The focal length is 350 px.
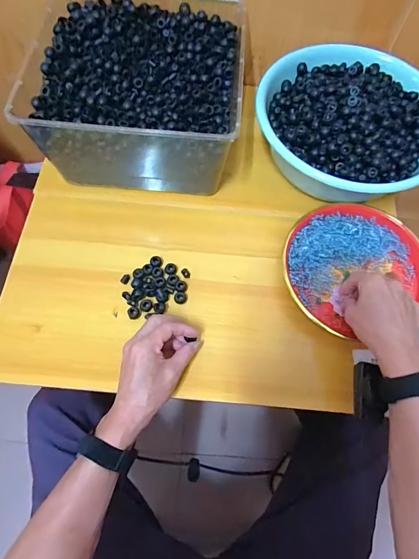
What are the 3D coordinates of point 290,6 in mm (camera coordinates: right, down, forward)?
(122, -406, 538)

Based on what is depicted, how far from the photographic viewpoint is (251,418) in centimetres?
86.8

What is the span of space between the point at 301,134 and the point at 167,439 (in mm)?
738

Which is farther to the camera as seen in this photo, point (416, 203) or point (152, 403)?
point (416, 203)

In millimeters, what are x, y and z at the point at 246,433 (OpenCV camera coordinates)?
(91, 379, 847)

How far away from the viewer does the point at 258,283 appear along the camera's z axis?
524mm

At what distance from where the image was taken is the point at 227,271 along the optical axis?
1.733 feet

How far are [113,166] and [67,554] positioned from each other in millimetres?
459

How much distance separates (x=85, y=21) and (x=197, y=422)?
2.729 feet

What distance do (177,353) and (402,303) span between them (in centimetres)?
27.3

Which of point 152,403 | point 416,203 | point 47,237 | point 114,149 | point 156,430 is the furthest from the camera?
point 416,203

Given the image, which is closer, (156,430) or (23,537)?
(23,537)

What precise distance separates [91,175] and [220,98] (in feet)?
0.74

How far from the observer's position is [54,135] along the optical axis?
465 millimetres

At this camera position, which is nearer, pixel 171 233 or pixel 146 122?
pixel 146 122

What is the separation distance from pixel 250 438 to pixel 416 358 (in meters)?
0.57

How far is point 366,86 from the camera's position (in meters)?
0.56

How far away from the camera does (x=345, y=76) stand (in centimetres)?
56.4

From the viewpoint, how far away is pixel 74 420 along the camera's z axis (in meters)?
0.57

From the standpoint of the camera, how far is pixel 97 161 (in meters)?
0.50

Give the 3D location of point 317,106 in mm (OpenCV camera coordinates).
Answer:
(160, -255, 527)

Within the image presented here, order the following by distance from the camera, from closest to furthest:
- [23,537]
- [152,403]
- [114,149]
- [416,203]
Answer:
[23,537] < [152,403] < [114,149] < [416,203]

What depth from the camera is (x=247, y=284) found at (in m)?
0.52
